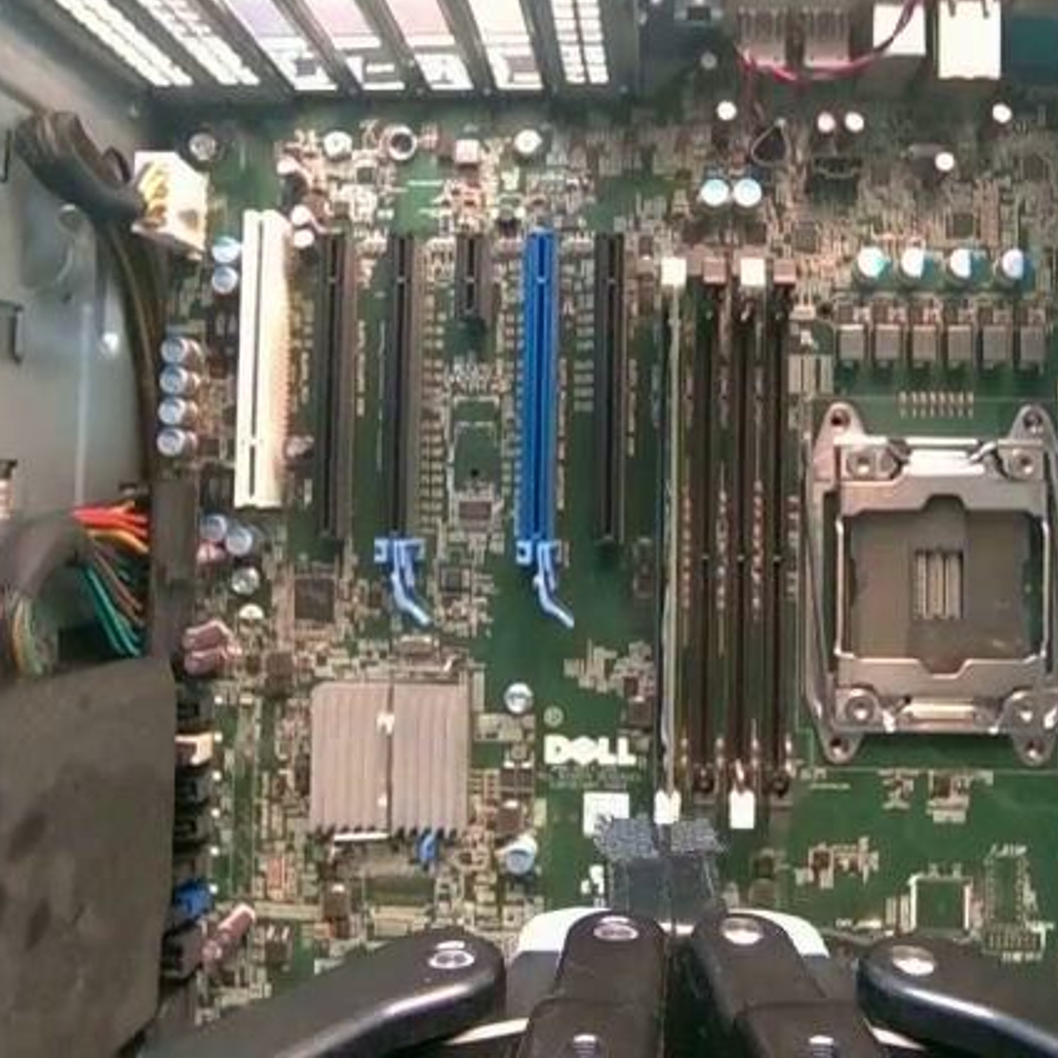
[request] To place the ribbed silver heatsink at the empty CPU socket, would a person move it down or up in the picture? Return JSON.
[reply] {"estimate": "up"}
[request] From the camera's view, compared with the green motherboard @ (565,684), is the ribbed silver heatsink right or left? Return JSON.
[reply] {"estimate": "left"}
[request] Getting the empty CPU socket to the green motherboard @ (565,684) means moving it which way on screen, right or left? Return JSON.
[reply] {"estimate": "left"}
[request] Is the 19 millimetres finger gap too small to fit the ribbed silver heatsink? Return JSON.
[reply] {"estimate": true}
